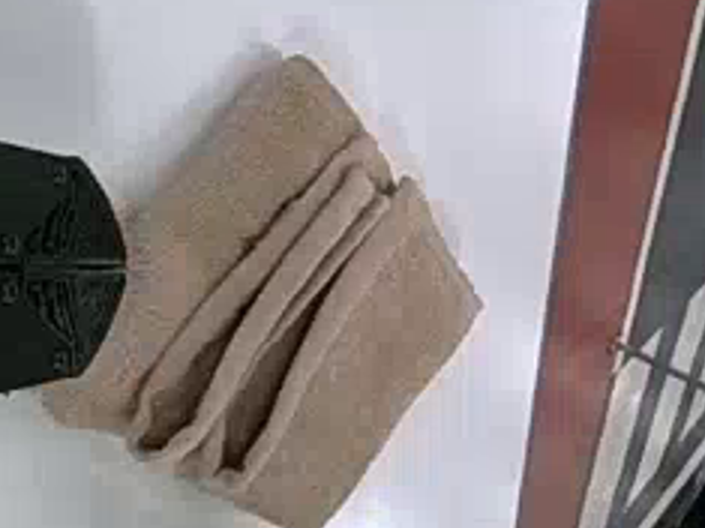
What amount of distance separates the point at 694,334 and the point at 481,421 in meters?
4.674

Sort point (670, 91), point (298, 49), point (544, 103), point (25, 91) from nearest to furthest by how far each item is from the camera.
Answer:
1. point (25, 91)
2. point (298, 49)
3. point (544, 103)
4. point (670, 91)

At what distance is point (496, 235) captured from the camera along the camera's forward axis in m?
0.481

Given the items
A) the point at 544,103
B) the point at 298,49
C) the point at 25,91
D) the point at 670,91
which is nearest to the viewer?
the point at 25,91

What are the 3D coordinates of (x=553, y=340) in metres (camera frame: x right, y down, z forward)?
(0.874, 0.334, 2.843)

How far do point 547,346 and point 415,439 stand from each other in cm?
243.4

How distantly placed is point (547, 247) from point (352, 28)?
291 millimetres

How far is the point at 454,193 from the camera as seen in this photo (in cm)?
42.4

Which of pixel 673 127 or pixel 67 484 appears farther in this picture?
pixel 673 127

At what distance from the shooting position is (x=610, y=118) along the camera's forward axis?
2.396 meters

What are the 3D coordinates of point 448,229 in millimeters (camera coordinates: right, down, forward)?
(64, -23, 437)

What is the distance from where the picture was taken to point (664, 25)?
7.943ft

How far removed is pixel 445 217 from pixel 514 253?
0.103m

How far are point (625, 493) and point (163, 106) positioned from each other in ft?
17.785

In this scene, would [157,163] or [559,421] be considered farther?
[559,421]

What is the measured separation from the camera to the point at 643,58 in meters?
2.408

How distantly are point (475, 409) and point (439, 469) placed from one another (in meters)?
0.061

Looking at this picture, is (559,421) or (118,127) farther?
(559,421)

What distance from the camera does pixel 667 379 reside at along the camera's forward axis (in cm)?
449.7

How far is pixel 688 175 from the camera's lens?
129.86 inches

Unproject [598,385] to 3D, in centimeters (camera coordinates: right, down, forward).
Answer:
(134.3, 66.6, 356.5)

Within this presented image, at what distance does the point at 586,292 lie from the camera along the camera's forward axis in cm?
289.6

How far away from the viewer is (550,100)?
1.497ft
